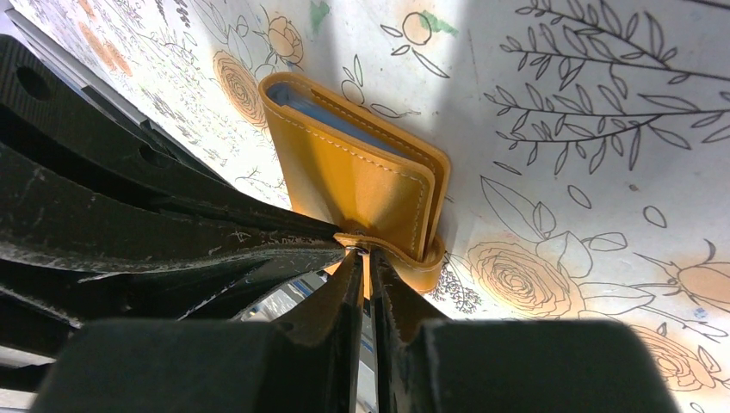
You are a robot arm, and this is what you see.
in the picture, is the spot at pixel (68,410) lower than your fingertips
yes
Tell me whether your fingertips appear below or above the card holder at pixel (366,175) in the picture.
below
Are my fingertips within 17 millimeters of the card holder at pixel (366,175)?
no
